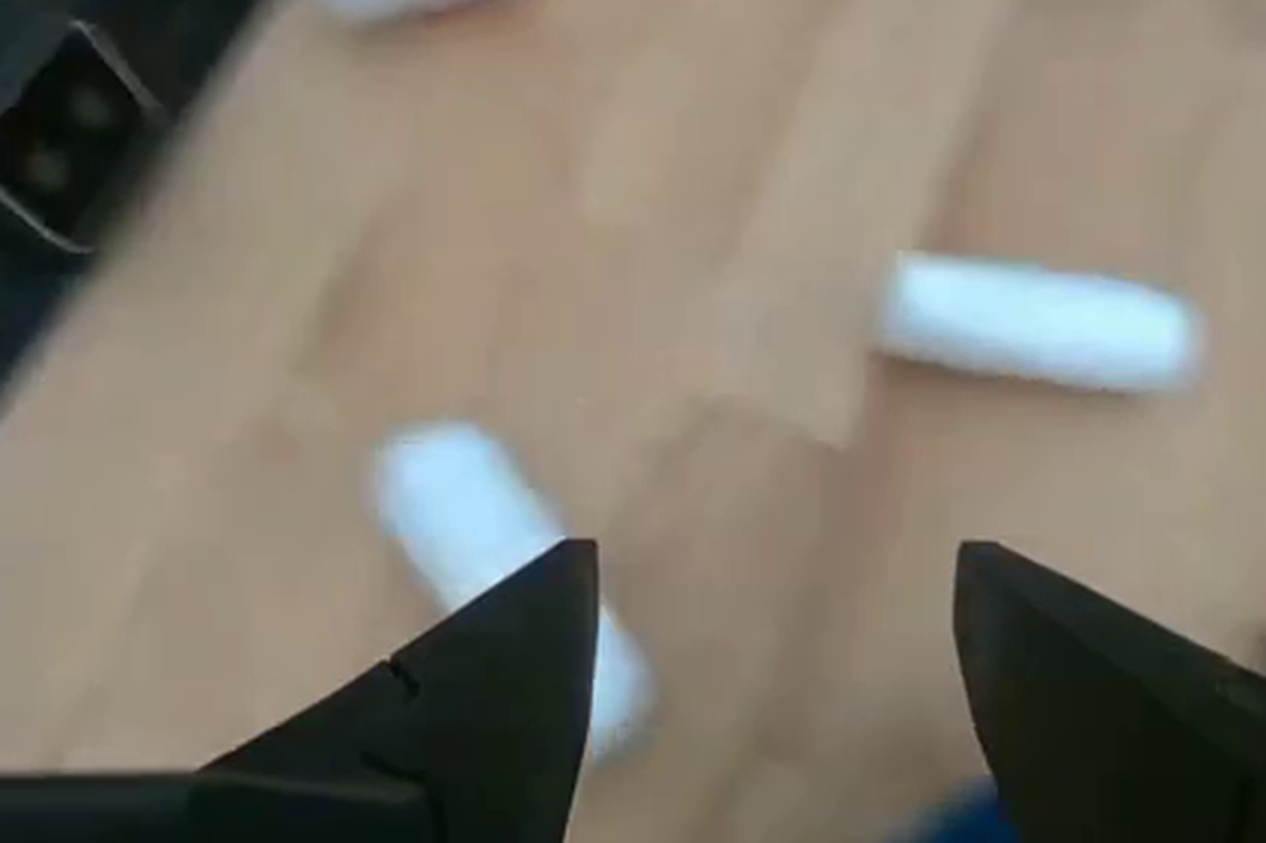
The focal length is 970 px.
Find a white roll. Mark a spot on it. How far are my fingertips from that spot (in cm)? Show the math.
Where the fingertips would meet: at (796, 574), depth ≈ 10.9 cm
White roll: at (987, 317), depth ≈ 24.0 cm
Forward = object depth - fingertip depth = 24.0 - 10.9 = 13.1 cm
Right of the fingertips ≈ 6.0 cm
Down from the fingertips ≈ -4.2 cm
Distance = sqrt(forward^2 + right^2 + down^2) = sqrt(13.1^2 + 6.0^2 + (-4.2)^2) = 15.0 cm
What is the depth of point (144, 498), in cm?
23.0
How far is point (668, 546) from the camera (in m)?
0.24
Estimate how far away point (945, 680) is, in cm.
23.3
